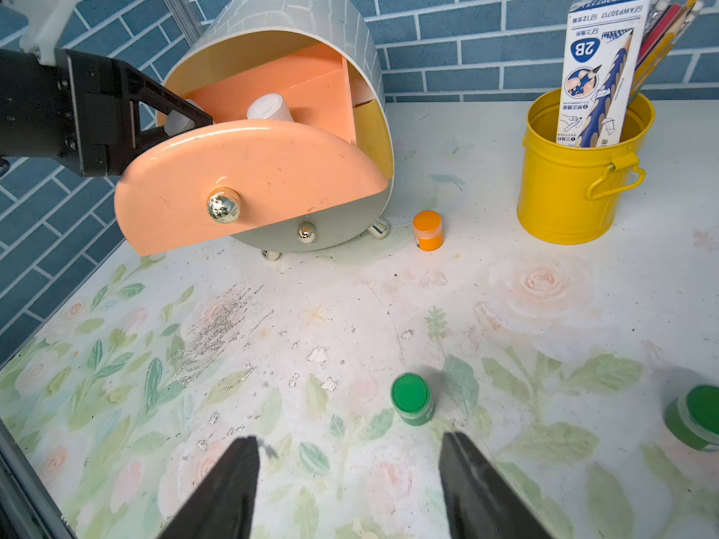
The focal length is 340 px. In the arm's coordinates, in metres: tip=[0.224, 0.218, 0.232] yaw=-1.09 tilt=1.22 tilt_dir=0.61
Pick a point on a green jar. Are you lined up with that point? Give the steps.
Green jar: pixel (411, 397)
Spot straight below the gripper: (433, 534)
Offset right in the image ≈ 0.000 m
Offset up in the image ≈ 0.084 m
Image right, in the arm's axes = (cos(yaw), sin(yaw)) = (cos(-1.09), sin(-1.09)) = (0.462, -0.887)
Image up, in the arm's axes = (-sin(yaw), cos(yaw)) = (0.887, 0.462)
Move = offset right × image right + offset up × image up = 0.000 × (0.462, -0.887) + 0.084 × (0.887, 0.462) = (0.075, 0.039) m
Goal = tip + move = (0.224, 0.218) + (0.075, 0.039) = (0.299, 0.257) m
Distance to move = √(0.075² + 0.039²) = 0.085 m
Lined up (within 0.02 m)? 0.085 ≥ 0.02, so no
